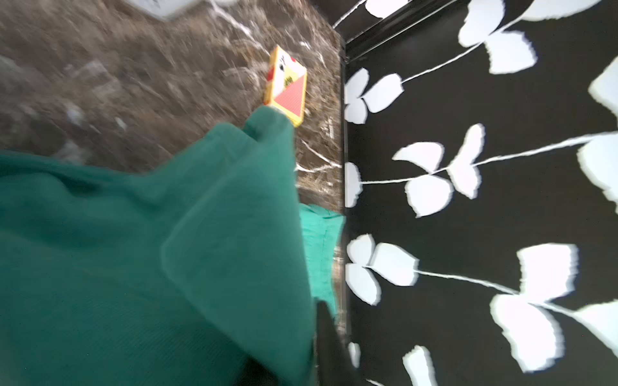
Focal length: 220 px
### What is the full left/right, up/down, forward/back move of the jaws toward the small red-and-yellow card box at pixel (286,86)? [cm]
Shift 2.9 centimeters to the left, 6.9 centimeters up and 31.5 centimeters forward.

